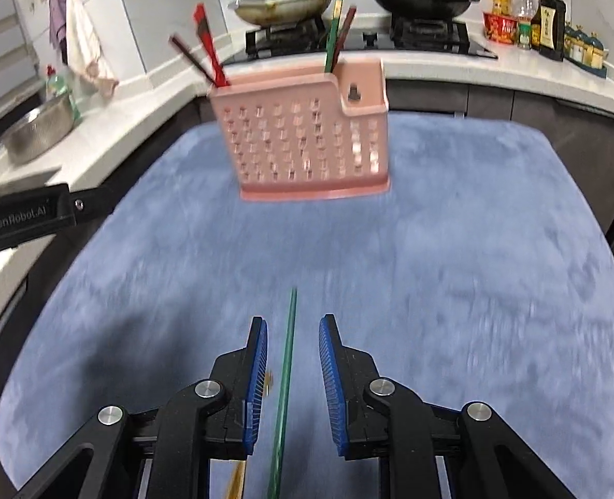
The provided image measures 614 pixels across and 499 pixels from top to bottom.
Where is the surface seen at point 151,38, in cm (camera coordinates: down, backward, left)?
(-60.3, -69.0, 43.6)

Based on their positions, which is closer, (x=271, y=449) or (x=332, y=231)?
(x=271, y=449)

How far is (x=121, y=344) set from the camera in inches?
10.77

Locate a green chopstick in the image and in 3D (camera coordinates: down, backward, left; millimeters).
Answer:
(282, 413), at (121, -215, 17)

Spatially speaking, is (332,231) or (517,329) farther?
(332,231)

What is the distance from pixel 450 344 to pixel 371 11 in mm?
1212

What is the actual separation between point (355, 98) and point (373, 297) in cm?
22.6

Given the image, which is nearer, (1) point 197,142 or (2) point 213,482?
(2) point 213,482

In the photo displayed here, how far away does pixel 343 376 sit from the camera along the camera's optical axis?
0.086 metres

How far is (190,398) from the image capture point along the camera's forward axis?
0.233ft

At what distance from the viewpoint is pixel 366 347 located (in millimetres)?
244

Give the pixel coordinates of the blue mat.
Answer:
(445,263)

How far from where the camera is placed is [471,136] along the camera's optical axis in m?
0.438

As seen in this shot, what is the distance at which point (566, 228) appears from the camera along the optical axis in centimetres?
28.6

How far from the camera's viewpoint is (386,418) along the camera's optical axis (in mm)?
71

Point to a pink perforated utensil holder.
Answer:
(308,136)

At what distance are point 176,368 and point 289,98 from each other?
274 mm

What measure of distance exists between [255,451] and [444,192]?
13.09 inches

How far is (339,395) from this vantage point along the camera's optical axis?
0.080m

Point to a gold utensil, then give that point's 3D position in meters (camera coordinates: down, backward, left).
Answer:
[238, 486], at (0.167, -0.177, 0.046)

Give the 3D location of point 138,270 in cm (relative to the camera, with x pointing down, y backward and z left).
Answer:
(2.5, -34.2, 19.8)
